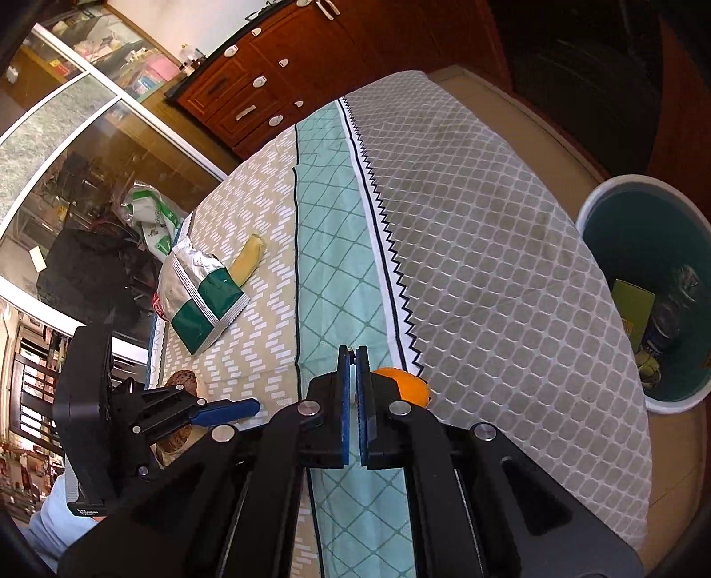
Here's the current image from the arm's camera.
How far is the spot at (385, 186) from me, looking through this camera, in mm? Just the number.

233

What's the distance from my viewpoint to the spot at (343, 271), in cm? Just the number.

21.8

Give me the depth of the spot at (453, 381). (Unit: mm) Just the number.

141

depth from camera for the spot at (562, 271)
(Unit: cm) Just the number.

12.9

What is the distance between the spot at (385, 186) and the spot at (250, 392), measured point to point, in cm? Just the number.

22.0

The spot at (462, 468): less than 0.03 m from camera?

No.

